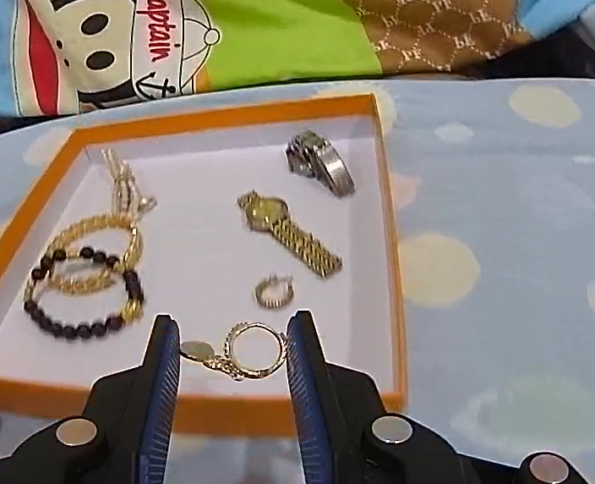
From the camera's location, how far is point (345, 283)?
0.804 ft

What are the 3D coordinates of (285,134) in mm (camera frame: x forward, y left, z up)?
(333, 7, 69)

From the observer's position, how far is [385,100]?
1.156 ft

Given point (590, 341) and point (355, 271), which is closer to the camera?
point (590, 341)

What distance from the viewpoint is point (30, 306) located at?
24.8 cm

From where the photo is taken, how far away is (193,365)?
0.722 ft

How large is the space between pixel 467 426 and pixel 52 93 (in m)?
0.469

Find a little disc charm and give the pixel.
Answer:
(198, 351)

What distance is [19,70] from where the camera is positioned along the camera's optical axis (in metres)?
0.461

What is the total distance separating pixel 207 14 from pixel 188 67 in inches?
2.27

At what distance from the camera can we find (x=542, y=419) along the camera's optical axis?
17.7 centimetres

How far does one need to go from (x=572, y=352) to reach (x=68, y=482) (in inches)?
7.72

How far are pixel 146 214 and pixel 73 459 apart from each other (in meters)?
0.248

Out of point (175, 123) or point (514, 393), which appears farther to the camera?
point (175, 123)

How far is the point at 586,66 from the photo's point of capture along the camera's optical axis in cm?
39.4

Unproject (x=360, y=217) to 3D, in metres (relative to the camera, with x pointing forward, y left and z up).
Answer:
(0.276, -0.033, 0.012)

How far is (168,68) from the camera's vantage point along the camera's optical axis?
44.9 centimetres
